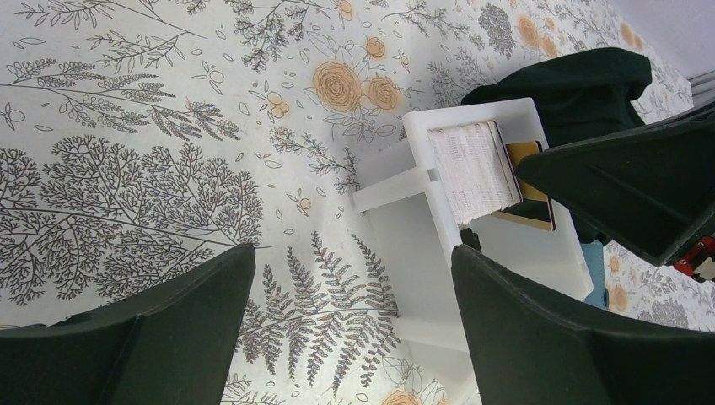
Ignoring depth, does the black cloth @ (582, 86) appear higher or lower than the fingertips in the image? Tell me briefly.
The black cloth @ (582, 86) is higher in the image.
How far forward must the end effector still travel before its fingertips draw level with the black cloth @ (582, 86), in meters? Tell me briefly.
Looks like 0.180 m.
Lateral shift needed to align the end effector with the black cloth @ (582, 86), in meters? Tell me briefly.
From here, 0.183 m right.
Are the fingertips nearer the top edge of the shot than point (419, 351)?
Yes.
